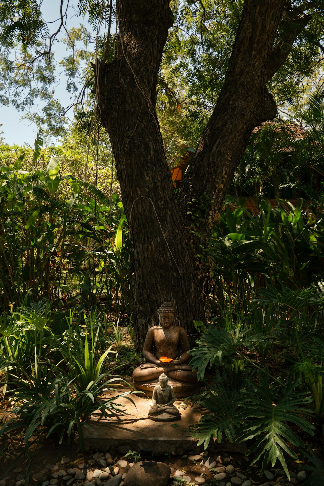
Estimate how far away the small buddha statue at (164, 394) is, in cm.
291.4
